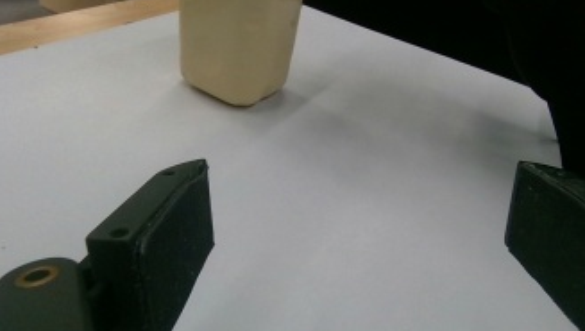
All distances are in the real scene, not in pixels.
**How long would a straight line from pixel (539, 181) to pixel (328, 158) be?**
about 242 mm

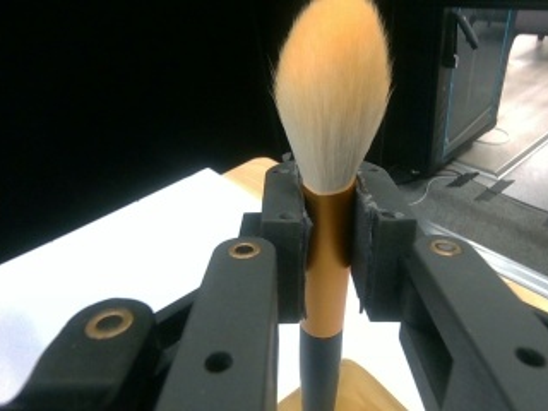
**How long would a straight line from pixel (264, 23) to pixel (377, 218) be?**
about 1287 mm

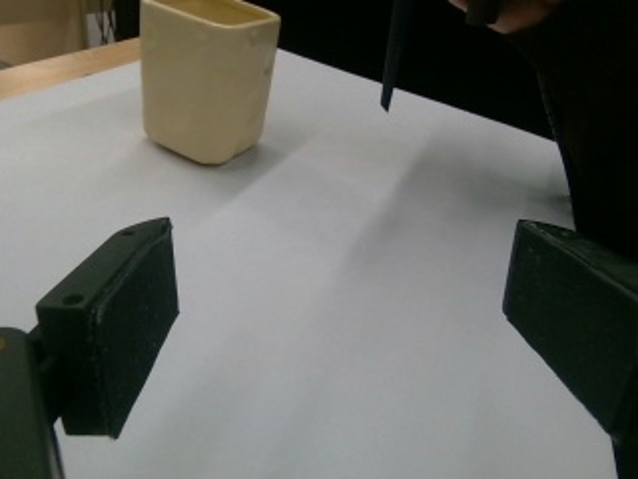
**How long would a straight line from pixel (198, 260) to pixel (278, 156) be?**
about 154 mm

